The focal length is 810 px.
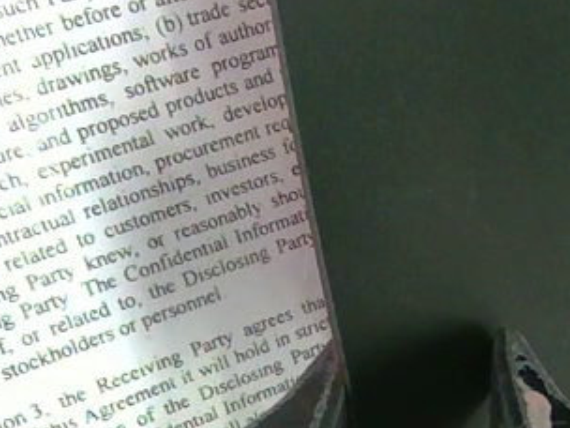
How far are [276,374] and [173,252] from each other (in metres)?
0.03

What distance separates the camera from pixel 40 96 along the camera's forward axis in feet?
0.47

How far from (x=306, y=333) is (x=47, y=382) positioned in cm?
4.5

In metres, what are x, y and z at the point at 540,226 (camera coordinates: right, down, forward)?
(0.051, 0.002, 0.155)

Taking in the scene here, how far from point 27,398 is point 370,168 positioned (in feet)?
0.23

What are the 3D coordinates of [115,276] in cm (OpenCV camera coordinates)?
(-2.8, 1.1, 14.7)

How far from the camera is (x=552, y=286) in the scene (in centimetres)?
15.7

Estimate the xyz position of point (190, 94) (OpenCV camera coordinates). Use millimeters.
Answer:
(-16, -20, 147)

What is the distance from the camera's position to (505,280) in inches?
6.05

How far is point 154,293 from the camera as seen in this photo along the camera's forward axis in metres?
0.15

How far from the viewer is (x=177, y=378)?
5.96 inches

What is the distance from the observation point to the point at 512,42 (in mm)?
150

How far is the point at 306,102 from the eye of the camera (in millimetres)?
140

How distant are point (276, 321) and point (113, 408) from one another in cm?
3.2

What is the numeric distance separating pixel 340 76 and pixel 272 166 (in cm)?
2.1

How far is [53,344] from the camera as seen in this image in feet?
0.48

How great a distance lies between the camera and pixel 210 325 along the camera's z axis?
0.15m

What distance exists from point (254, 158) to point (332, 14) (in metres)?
0.03
